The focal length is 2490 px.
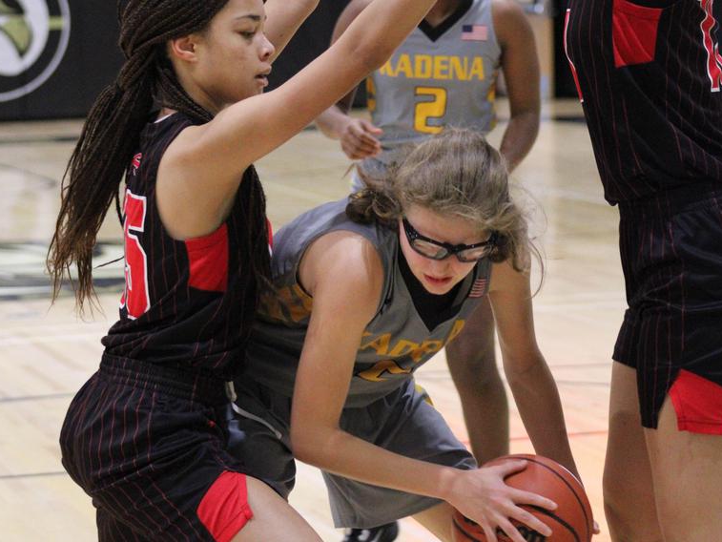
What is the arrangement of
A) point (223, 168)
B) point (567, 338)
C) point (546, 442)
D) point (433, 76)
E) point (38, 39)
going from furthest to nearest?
point (38, 39) > point (567, 338) > point (433, 76) > point (546, 442) > point (223, 168)

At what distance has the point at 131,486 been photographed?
501 cm

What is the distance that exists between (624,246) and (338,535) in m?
2.43

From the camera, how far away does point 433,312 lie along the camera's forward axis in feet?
18.2

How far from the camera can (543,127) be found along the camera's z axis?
2973 cm

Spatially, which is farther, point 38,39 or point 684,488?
point 38,39

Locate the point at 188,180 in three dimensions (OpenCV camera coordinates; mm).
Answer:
(-334, -174, 4817)

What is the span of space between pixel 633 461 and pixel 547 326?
662 centimetres

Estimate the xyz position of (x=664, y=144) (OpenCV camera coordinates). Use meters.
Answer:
(0.60, -0.25, 4.93)

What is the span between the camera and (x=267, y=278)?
207 inches

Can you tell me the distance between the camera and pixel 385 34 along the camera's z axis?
188 inches

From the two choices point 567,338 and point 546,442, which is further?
point 567,338

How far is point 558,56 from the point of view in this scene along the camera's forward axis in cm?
3521

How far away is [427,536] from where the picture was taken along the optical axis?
24.4ft

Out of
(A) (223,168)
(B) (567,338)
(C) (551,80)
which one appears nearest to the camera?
(A) (223,168)

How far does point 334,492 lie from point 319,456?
1187mm

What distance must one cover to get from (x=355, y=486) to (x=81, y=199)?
1.23 meters

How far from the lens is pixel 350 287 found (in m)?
5.18

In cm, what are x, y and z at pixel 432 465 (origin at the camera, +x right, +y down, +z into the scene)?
(15, 41, 528)

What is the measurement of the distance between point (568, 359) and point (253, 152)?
650 centimetres

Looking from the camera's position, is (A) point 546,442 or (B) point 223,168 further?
(A) point 546,442

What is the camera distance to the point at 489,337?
306 inches

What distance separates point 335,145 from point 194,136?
73.0 feet
